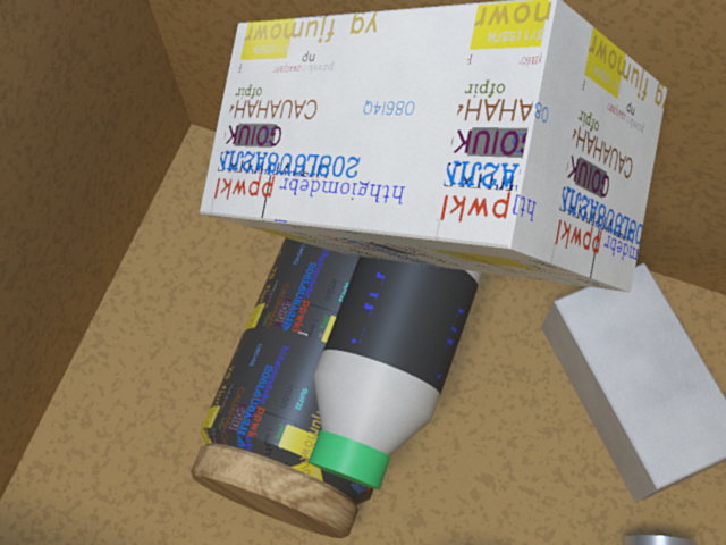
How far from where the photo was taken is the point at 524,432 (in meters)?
0.469

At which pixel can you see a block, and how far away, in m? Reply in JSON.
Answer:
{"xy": [640, 383], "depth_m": 0.436}

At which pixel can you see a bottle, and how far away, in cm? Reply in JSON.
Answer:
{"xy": [387, 362], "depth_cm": 35.3}

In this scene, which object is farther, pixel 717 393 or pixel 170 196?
pixel 170 196

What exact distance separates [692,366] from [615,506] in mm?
78

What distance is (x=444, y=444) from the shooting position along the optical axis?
467 mm

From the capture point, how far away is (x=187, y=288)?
50.1cm

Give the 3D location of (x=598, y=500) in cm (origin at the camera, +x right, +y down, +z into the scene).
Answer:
(11.4, 11.0, 45.5)

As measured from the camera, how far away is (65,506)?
0.458 meters

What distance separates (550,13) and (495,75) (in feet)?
0.071

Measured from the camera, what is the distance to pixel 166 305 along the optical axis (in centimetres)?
49.8

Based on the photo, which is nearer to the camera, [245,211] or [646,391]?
[245,211]

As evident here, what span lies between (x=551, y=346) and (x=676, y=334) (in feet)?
0.213

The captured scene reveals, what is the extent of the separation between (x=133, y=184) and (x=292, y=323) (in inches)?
5.45

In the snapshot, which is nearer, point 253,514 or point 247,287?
point 253,514

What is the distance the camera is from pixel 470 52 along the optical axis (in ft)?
0.860

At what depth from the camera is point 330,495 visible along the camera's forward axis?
0.391 meters

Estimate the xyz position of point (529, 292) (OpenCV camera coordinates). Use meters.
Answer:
(0.088, 0.010, 0.497)

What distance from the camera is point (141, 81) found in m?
0.460

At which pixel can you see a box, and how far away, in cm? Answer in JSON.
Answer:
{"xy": [442, 140], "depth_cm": 26.3}
